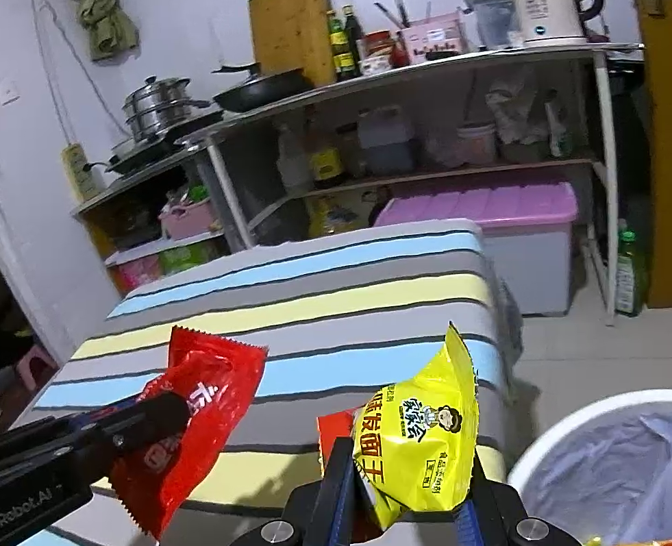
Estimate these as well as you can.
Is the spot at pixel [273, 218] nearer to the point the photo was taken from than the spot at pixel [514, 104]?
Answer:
No.
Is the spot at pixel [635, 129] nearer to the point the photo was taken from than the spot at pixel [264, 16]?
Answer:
Yes.
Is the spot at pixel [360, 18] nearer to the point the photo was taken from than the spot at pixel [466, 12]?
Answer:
No.
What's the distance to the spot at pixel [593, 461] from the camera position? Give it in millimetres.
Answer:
Approximately 260 millimeters.
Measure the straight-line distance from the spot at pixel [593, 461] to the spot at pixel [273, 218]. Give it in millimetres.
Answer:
Approximately 1257 millimeters.
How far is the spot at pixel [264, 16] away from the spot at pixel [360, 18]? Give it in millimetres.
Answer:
Approximately 342 millimeters.
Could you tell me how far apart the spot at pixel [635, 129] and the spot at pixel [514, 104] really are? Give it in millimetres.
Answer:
Approximately 364 millimeters.
